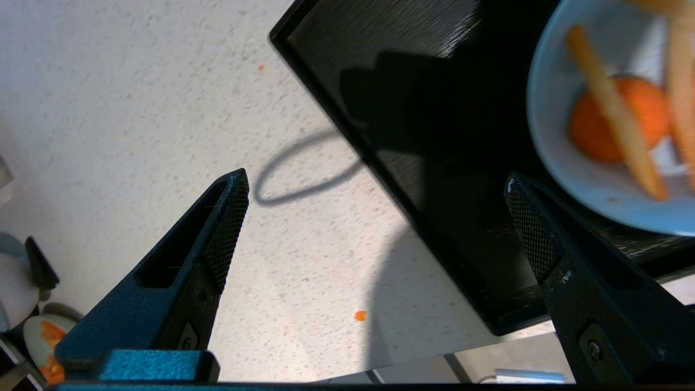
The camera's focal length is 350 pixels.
What distance separates pixel (602, 325) from the camera? Round it. Don't use digits. Eight centimetres
Let me know the depth of pixel (368, 134). Round it. Don't use digits. Twenty-four centimetres
Using depth, how far is pixel (193, 26) from pixel (302, 179)? Round it. Don't use digits. Fourteen centimetres
From where the camera sits, does pixel (550, 230) lie nearer than pixel (588, 182)? Write 1 for yes and 0 for no. 1
How far is pixel (193, 26) from me, looking through this camera? Round it. Don't use digits. Twenty-seven centimetres
Please give distance of pixel (368, 134) from pixel (254, 142). Round it. Don't use digits. Ten centimetres
What is the depth value of pixel (302, 179)? Round it. Don't use digits. Twenty-eight centimetres
